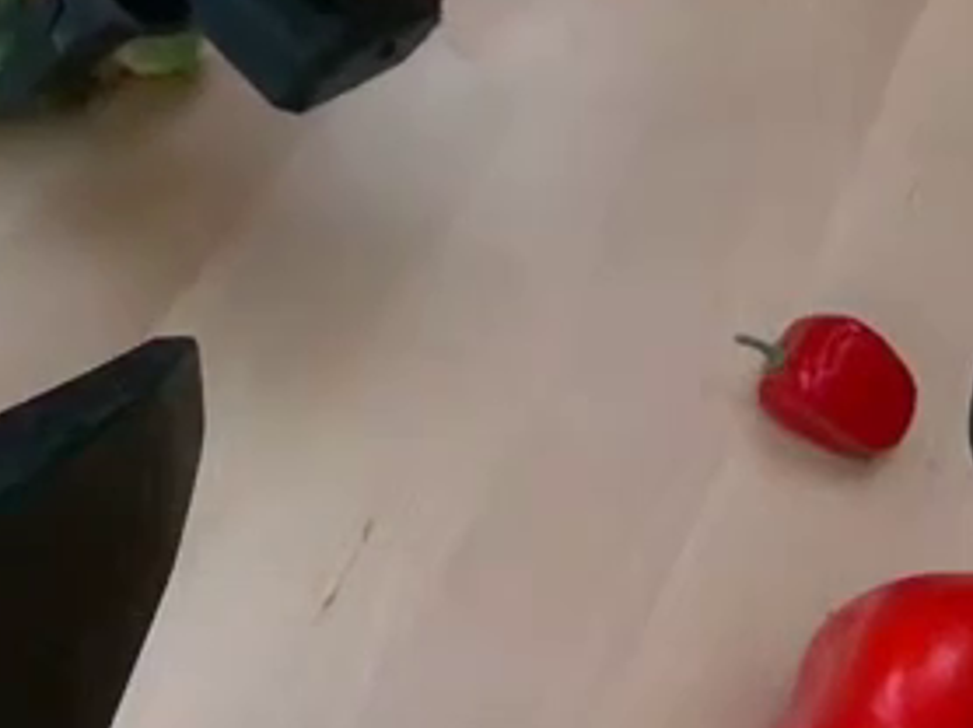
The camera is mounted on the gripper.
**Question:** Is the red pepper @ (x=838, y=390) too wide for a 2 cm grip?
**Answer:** yes

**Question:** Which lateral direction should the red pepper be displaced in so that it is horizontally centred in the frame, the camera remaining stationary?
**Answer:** left

